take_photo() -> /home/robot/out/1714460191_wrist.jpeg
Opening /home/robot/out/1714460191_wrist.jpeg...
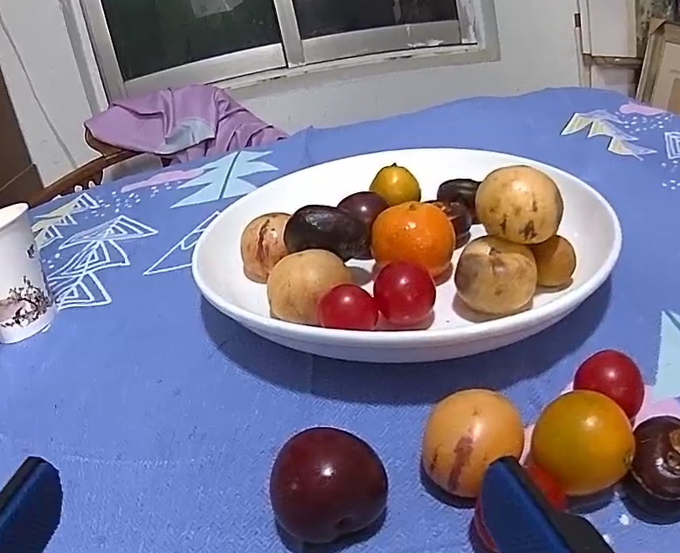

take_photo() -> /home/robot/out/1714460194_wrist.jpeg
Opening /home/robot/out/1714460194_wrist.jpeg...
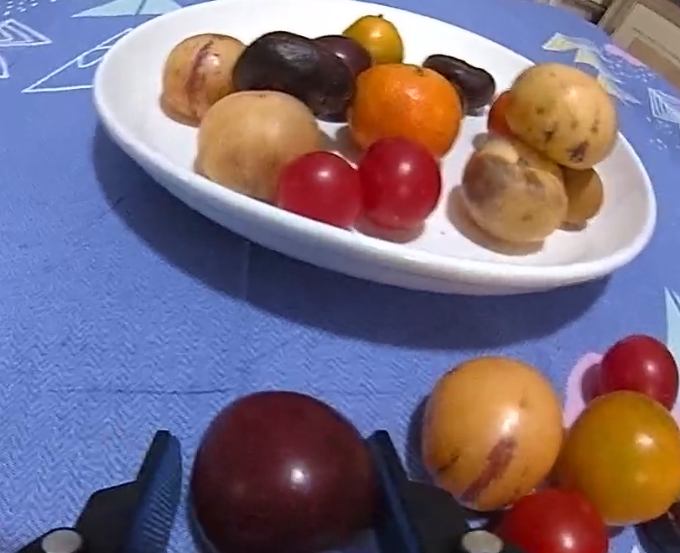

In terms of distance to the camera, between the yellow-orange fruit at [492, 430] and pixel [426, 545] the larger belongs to the yellow-orange fruit at [492, 430].
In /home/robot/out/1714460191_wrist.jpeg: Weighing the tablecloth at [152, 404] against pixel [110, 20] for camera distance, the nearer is the tablecloth at [152, 404].
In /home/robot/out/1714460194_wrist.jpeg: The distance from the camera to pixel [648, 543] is 0.128 meters.
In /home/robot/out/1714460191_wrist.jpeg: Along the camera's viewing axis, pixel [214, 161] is 0.588 meters out.
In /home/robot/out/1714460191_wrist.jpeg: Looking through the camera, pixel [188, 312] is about 0.315 meters away.
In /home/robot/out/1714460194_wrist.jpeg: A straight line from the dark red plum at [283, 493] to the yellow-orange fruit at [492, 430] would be 0.053 meters long.
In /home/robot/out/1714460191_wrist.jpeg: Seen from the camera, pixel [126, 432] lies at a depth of 0.227 meters.
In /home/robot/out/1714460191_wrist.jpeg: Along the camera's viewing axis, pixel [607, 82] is 1.428 meters out.
